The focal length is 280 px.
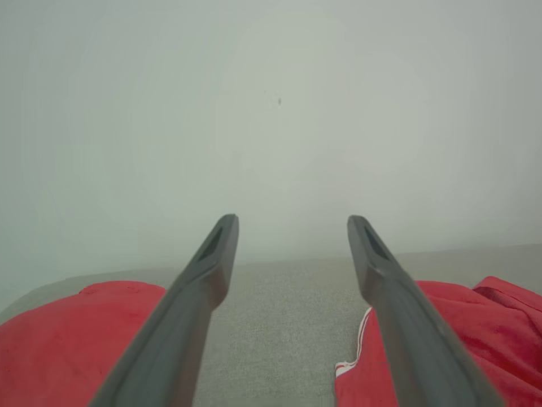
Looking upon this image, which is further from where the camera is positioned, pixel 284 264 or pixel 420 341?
pixel 284 264

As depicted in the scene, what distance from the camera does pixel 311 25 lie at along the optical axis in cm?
48.0

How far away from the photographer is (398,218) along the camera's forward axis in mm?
627

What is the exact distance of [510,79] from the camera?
1.776ft

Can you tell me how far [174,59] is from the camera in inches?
18.89

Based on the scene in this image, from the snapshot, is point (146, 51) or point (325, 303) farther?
point (146, 51)

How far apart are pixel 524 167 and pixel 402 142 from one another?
332 mm

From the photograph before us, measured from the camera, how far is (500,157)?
600 millimetres

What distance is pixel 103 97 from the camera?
49.0cm

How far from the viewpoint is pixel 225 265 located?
0.090 metres

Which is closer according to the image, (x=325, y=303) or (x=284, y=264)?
(x=325, y=303)

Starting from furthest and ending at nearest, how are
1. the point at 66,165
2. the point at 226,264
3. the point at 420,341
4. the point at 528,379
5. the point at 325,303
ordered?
the point at 66,165, the point at 325,303, the point at 528,379, the point at 226,264, the point at 420,341

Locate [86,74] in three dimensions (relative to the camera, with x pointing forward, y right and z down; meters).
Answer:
(0.475, -0.319, -0.224)

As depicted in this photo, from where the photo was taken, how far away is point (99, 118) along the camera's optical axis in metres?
0.501

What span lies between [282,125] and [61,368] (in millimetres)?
462

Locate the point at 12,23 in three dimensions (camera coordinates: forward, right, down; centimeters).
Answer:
(44.0, -42.9, -29.8)

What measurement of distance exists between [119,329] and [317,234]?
428 mm

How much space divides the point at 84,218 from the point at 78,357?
0.382 m

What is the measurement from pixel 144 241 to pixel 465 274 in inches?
23.19

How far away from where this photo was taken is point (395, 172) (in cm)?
58.8

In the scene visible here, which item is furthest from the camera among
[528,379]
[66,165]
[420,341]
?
[66,165]

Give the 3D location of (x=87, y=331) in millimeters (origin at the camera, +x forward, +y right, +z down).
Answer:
(277, -180, 126)

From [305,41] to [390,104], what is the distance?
206 mm
